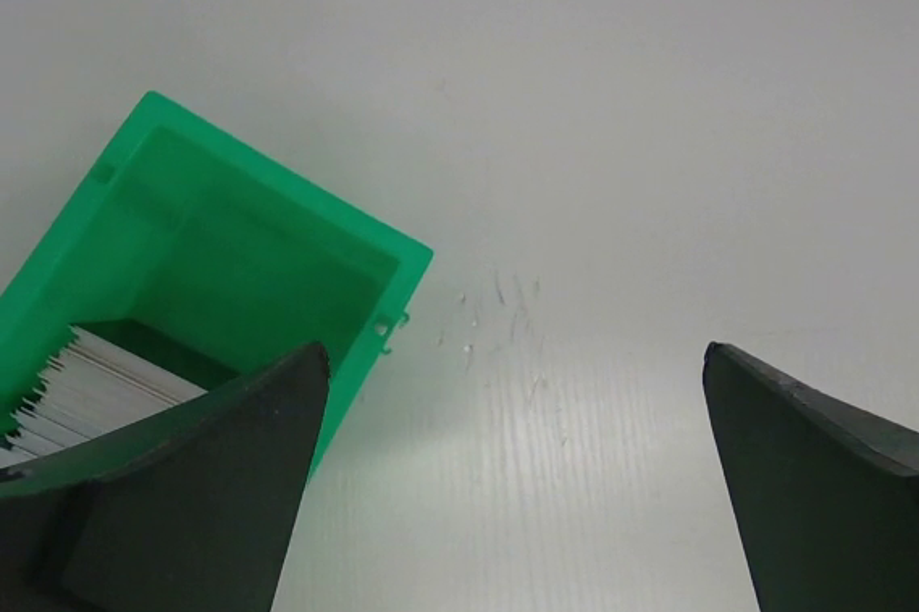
Test item: indicate whether the credit cards at (102,389) is located left or right of the gripper.
left
How deep is the credit cards at (102,389) relative to the fingertips, in the gripper's pointing direction?
3.5 centimetres
